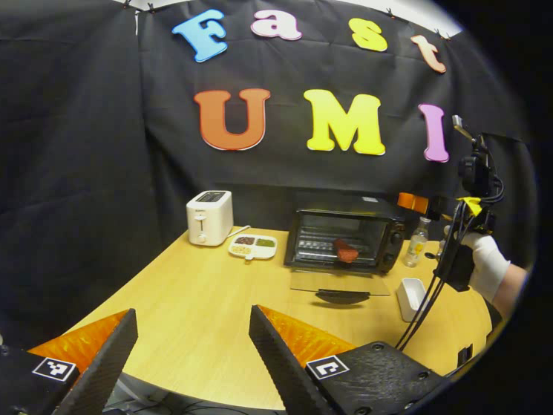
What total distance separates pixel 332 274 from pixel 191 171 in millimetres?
693

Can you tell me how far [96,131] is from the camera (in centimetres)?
59.0

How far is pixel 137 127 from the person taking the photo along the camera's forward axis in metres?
0.77

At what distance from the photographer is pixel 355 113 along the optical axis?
0.85 m

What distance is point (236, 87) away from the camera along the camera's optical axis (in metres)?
0.83

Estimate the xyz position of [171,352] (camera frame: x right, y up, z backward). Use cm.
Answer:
(-16.0, -29.5, -31.7)

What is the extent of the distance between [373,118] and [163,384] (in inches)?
43.31

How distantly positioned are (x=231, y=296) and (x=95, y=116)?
2.555ft

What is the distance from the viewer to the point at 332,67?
79.7cm

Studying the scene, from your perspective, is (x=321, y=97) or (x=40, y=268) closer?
(x=40, y=268)

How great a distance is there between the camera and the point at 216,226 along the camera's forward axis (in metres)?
0.73

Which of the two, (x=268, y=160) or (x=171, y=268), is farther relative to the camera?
(x=268, y=160)

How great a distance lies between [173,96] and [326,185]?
0.73 meters

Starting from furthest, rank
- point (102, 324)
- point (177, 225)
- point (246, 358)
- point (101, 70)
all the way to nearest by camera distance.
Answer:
point (177, 225)
point (101, 70)
point (246, 358)
point (102, 324)

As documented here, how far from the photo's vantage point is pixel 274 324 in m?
0.12

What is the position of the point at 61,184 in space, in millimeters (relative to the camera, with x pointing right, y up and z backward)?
(-640, 90, -497)

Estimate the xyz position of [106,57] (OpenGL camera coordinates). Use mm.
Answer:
(-544, 654, -535)

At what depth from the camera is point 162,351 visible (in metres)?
0.31

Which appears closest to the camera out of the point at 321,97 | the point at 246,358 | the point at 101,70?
the point at 246,358

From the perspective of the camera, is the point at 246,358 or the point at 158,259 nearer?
the point at 246,358

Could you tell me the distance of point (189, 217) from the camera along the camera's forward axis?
27.93 inches

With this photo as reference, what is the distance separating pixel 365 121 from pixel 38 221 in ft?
4.02

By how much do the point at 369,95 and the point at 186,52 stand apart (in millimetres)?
783
